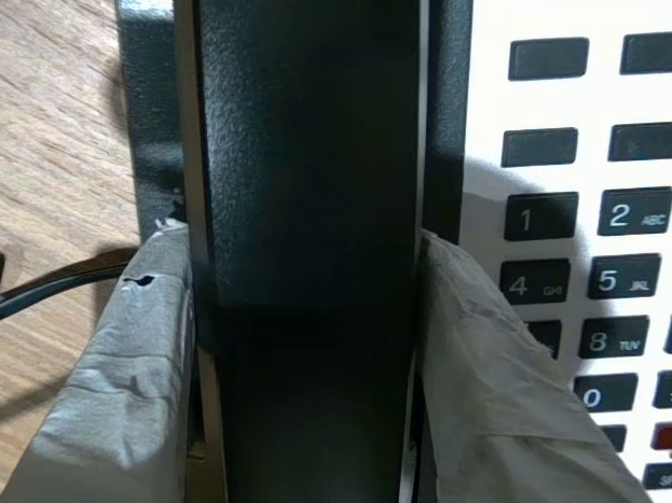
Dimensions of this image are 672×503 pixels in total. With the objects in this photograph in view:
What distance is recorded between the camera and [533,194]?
6.37 inches

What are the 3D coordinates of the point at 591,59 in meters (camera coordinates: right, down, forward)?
(0.052, -0.039, 0.156)

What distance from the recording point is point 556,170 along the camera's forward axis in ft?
0.529

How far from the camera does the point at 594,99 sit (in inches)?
6.24

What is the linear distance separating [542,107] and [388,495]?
94 mm

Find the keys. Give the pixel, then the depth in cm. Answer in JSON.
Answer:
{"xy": [633, 211], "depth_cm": 16.5}

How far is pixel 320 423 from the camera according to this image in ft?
0.305

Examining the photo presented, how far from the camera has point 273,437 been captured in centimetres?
9.3

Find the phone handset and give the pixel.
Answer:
(306,159)

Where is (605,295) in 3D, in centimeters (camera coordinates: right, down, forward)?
(6.1, 1.1, 17.0)

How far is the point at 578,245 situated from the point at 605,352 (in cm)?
2.8

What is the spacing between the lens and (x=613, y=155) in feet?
0.531

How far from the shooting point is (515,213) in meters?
0.162

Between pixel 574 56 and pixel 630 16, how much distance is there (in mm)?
13

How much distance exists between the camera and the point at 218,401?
9.0 centimetres
